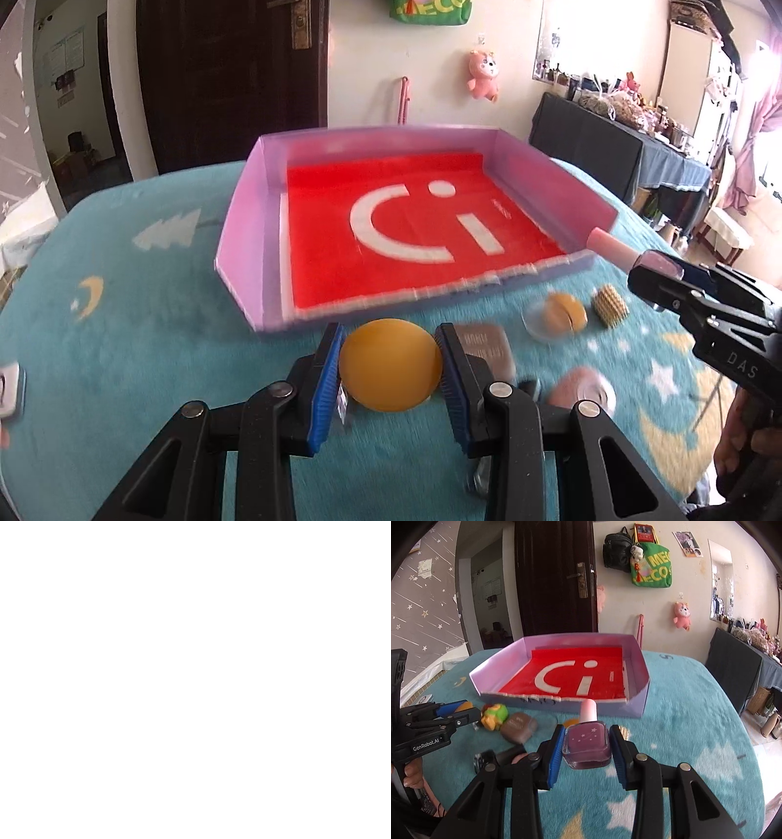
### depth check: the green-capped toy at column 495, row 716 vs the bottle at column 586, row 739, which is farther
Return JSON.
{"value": "green-capped toy"}

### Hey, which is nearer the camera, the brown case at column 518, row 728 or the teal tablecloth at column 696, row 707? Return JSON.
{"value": "brown case"}

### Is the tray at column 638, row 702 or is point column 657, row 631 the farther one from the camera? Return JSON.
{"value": "point column 657, row 631"}

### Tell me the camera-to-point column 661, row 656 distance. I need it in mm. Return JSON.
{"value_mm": 389}

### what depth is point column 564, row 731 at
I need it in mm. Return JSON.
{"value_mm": 112}

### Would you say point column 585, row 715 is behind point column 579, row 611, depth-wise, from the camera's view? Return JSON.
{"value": false}

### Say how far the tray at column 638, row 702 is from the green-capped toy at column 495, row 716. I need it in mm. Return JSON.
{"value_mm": 202}

